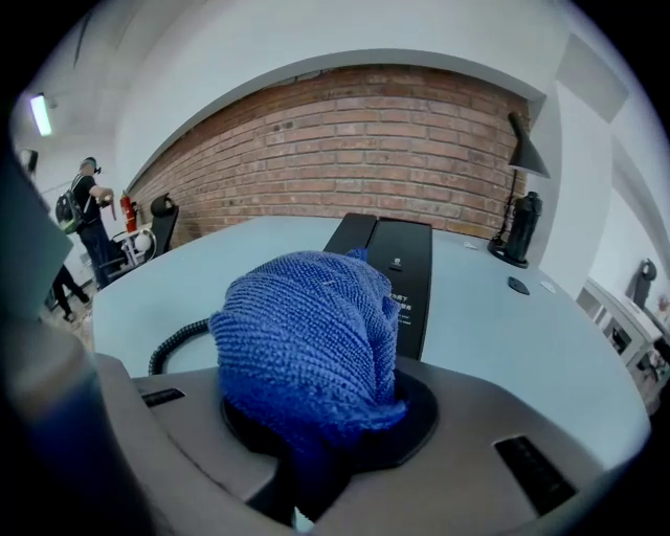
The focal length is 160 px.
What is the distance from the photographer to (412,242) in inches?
5.71

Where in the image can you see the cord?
[177,341]

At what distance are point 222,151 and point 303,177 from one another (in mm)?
596

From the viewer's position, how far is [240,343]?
0.048m

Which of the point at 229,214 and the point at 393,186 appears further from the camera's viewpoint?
the point at 229,214

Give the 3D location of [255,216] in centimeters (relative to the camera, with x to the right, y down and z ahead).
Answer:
(-45.4, -27.7, 82.2)

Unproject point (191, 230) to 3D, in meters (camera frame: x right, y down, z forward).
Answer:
(-1.268, -0.299, 1.085)

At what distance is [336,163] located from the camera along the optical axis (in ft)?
1.938

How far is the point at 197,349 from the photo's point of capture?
0.424 ft

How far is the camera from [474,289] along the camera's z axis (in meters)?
0.237

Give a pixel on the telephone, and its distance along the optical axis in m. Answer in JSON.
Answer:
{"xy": [402, 261], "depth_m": 0.134}

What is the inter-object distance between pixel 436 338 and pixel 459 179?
63.6cm

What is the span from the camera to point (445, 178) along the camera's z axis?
0.495m

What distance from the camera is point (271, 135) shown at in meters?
0.600

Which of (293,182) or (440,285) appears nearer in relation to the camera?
(440,285)

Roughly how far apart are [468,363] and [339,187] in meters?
0.681

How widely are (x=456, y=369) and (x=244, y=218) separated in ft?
3.502

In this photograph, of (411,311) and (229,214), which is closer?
(411,311)

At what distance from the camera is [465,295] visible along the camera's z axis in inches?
8.83

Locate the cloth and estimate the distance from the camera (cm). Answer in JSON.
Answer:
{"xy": [310, 335], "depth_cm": 5.3}
